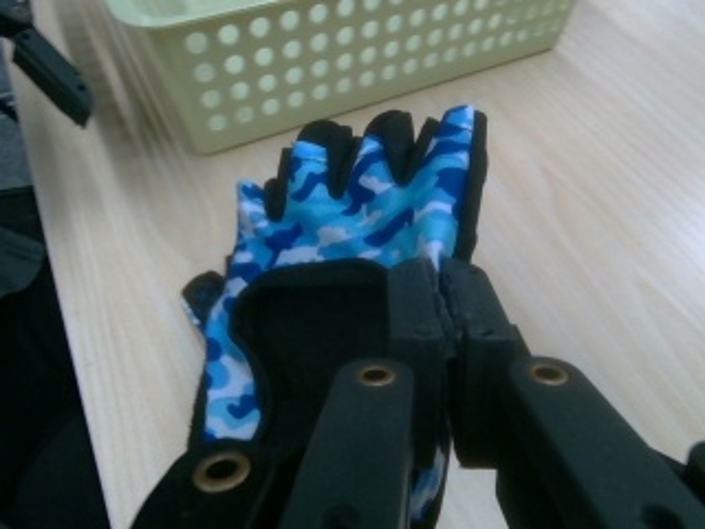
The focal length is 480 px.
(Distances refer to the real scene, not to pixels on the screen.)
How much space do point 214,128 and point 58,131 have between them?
0.10 metres

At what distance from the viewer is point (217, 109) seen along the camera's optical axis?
250mm

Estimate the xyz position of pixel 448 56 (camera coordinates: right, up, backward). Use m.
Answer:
(0.060, 0.129, -0.293)

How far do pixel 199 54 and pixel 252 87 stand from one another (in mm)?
33

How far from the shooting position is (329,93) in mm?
275

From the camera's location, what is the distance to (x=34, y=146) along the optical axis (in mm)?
277

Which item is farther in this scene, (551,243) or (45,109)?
(45,109)

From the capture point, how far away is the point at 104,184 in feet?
0.86

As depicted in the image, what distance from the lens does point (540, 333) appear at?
0.22 m

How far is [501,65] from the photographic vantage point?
0.33 m

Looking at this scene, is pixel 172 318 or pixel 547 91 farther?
pixel 547 91

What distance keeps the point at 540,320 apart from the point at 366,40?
17.1 centimetres

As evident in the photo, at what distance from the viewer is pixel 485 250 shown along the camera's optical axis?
0.801ft

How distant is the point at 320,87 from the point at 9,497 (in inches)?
11.23

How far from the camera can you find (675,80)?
326 millimetres

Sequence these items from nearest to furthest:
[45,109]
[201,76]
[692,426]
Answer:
[692,426] → [201,76] → [45,109]

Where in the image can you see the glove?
(384, 199)

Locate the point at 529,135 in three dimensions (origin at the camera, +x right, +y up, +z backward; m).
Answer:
(0.111, 0.080, -0.291)
